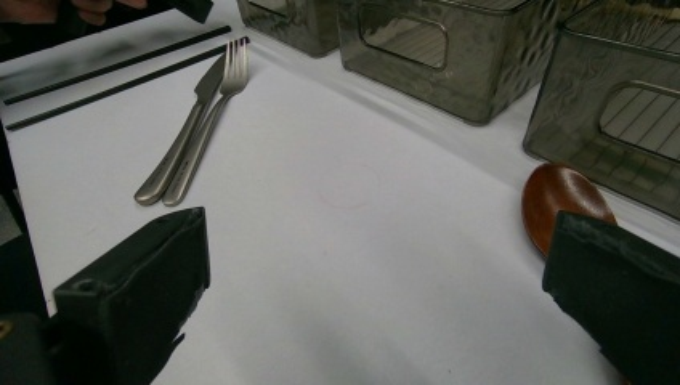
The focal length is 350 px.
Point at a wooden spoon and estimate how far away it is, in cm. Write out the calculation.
Position in the image: (560, 190)
Edges: (523, 221), (594, 187)
Apparent size = √((594 - 523)² + (221 - 187)²) = 79 px
Actual size ≈ 4.0 cm
Distance = focal length × actual size / apparent size = 350 × 4.0 / 79 = 17.7 cm
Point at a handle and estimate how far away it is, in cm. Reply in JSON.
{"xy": [149, 193], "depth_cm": 22.9}
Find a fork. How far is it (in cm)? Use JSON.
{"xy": [234, 81], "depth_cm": 32.3}
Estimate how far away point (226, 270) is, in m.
0.186
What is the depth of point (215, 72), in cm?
33.9
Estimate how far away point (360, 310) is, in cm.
16.1
